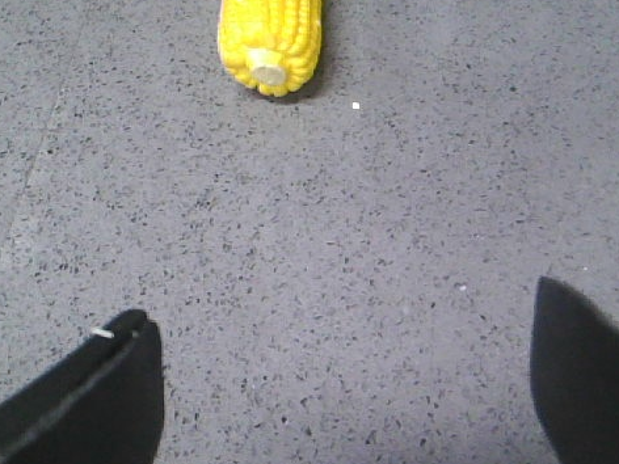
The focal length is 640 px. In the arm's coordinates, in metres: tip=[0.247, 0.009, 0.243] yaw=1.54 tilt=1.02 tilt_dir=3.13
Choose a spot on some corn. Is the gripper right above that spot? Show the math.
Corn: pixel (270, 7)
Spot straight below the gripper: below the picture
Gap right in the picture ~ -0.038 m
Gap up in the picture ~ 0.207 m
Picture right, in the arm's axes = (cos(yaw), sin(yaw)) = (cos(1.54), sin(1.54)) = (0.031, 1.000)
Picture up, in the arm's axes = (-sin(yaw), cos(yaw)) = (-1.000, 0.031)
Move = gap right * picture right + gap up * picture up = -0.038 * (0.031, 1.000) + 0.207 * (-1.000, 0.031) = (-0.208, -0.032) m
Target = tip + move = (0.247, 0.009) + (-0.208, -0.032) = (0.039, -0.023) m
Length of the move = sqrt((-0.208)**2 + (-0.032)**2) = 0.210 m
Lined up (within 0.02 m)? 0.210 >= 0.02, so no
